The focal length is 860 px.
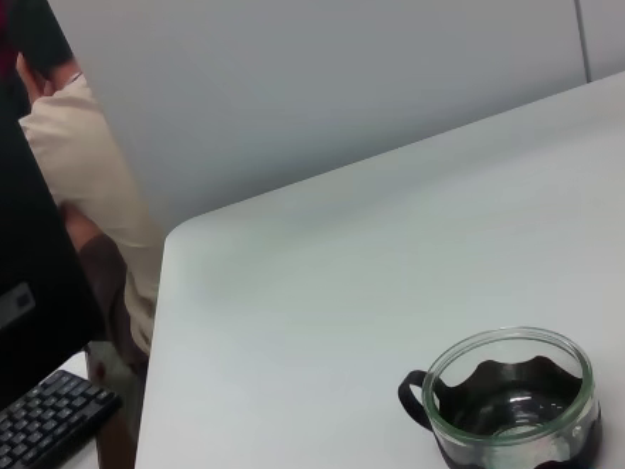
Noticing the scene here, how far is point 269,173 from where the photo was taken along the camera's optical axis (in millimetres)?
751

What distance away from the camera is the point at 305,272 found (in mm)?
605

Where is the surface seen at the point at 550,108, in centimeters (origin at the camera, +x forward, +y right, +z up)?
(69.0, 18.8, 9.9)

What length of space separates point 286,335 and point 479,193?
178mm

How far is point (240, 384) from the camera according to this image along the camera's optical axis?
1.713 feet

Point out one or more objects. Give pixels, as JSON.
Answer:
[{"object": "seated person", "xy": [74, 162]}]

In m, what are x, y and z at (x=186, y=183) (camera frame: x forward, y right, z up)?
(0.752, -0.111, 0.045)

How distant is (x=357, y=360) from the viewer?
1.655 feet

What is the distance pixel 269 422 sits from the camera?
484mm

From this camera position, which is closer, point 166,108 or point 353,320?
point 353,320

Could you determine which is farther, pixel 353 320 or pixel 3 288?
pixel 3 288

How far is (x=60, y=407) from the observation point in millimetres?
866

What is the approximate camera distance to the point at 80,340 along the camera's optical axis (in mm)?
829

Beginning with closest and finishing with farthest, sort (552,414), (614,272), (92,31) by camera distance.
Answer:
(552,414)
(614,272)
(92,31)

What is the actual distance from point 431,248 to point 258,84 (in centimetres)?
22.4

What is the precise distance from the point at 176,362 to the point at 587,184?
0.30 m

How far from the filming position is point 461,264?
0.55 metres

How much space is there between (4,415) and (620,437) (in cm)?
67.7
